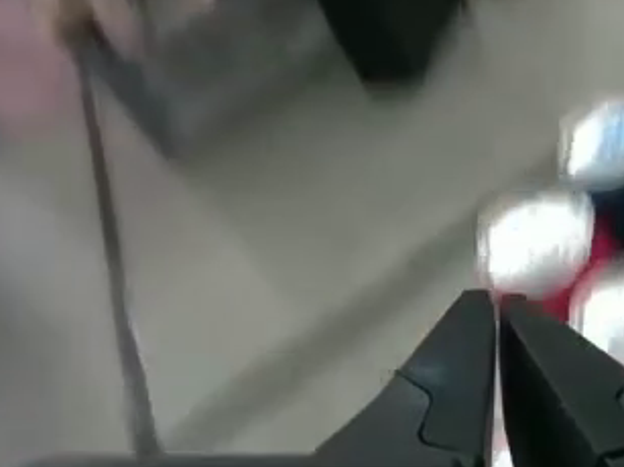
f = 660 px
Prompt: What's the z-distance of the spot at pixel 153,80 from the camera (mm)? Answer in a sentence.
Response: In camera coordinates, the spot at pixel 153,80 has a depth of 2951 millimeters.

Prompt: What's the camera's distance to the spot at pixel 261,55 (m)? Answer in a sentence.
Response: The spot at pixel 261,55 is at a depth of 2.959 meters.

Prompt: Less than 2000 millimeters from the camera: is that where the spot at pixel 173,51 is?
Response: No

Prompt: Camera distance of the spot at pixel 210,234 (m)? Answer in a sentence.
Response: The estimated depth of the spot at pixel 210,234 from the camera is 2.539 meters.

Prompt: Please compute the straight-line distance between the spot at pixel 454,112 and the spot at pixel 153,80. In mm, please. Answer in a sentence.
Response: A straight line from the spot at pixel 454,112 to the spot at pixel 153,80 would be 1370 millimeters long.

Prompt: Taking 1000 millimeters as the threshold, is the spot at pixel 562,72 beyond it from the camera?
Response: Yes

